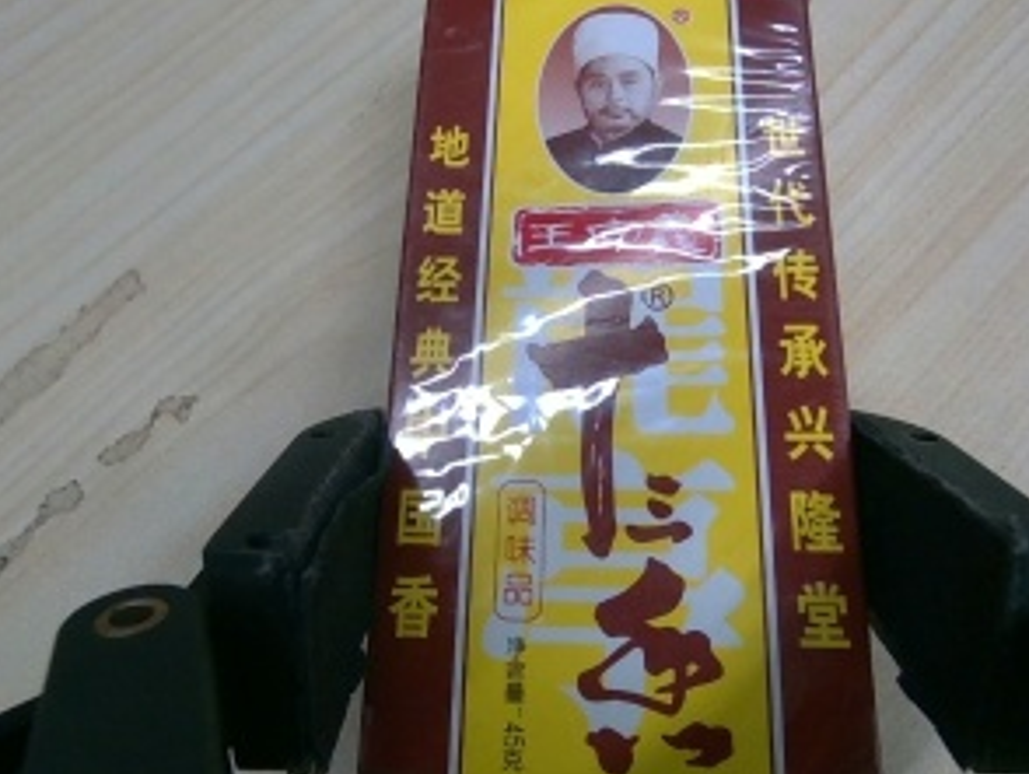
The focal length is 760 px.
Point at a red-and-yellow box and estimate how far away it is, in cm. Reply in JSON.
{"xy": [621, 639], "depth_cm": 7.8}
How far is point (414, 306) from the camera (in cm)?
9.0
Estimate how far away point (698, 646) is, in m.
0.077
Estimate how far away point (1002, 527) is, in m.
0.066
